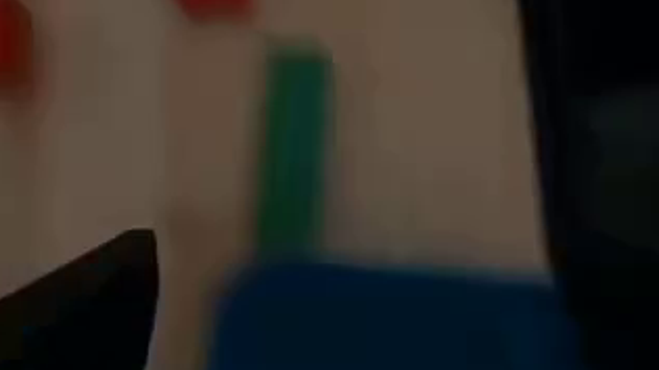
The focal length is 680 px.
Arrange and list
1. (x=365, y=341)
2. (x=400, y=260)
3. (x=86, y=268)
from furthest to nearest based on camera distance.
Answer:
(x=400, y=260), (x=365, y=341), (x=86, y=268)

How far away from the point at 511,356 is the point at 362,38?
136 millimetres

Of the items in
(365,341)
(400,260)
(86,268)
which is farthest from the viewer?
(400,260)

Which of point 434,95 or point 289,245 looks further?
point 434,95

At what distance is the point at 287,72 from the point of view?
264mm

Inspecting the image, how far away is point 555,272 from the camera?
271 millimetres

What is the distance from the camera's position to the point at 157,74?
26.7cm

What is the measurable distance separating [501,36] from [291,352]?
0.513ft

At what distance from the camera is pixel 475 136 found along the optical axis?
279 millimetres

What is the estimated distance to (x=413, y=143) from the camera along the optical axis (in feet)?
0.902

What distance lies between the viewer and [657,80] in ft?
0.907

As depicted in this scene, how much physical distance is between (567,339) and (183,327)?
138 millimetres

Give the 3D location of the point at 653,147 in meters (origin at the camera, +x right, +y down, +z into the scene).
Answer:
(0.130, -0.015, 0.276)

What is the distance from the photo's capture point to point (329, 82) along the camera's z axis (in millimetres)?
267

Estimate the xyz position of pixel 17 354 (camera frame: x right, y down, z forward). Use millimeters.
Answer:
(-30, 16, 65)

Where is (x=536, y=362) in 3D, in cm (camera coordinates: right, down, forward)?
(7.1, 6.1, 24.0)

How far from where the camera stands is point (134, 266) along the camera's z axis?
0.093 meters

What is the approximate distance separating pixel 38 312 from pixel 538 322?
20.4 cm

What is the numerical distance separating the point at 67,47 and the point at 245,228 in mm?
102

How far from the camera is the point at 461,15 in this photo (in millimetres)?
287

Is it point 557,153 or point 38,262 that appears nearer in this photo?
point 38,262

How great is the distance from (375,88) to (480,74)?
0.148 feet

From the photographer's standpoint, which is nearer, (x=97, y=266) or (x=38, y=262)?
(x=97, y=266)
